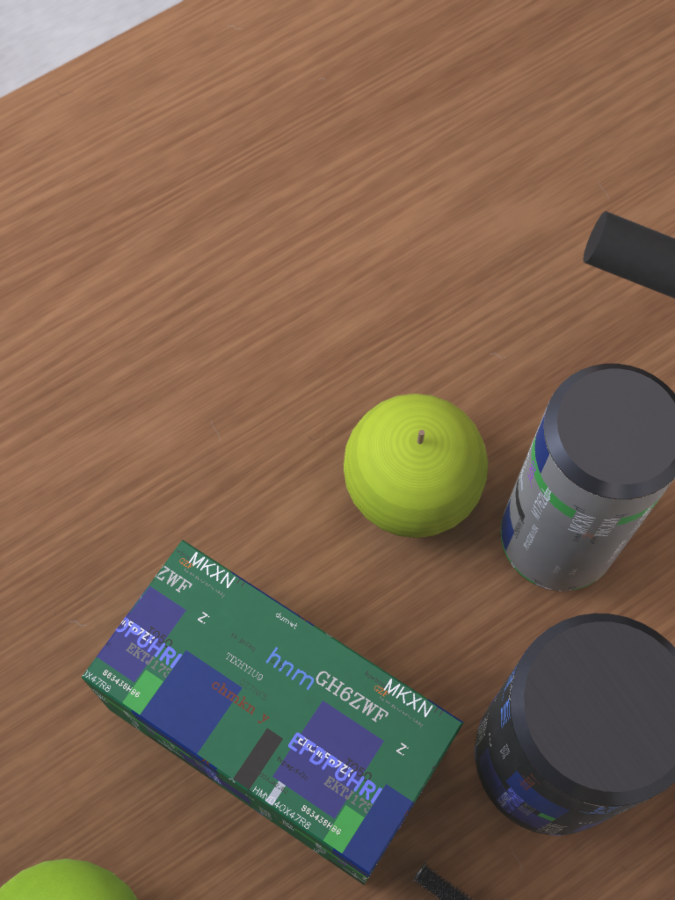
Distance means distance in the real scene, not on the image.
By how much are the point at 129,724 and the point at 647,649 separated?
23.0 cm

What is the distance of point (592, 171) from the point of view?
667mm

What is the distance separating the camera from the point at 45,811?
0.55 m

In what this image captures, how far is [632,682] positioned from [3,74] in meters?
1.34

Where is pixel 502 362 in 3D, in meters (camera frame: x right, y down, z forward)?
(0.079, -0.042, 0.628)

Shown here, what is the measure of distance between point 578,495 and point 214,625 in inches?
5.83

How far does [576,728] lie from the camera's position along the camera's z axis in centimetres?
44.4

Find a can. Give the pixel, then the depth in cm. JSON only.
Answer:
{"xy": [590, 475], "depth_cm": 46.5}

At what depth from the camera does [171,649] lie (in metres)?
0.50

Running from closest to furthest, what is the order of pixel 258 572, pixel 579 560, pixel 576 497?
pixel 576 497, pixel 579 560, pixel 258 572

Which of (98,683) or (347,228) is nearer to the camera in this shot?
(98,683)

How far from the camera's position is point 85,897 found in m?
0.49

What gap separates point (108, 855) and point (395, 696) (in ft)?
0.48

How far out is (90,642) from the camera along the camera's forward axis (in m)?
0.58

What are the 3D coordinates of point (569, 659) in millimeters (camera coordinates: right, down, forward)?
(80, 72, 453)

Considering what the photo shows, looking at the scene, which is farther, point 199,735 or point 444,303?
point 444,303

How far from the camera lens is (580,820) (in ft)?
1.60

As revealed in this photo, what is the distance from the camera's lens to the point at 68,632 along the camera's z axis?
57.8cm
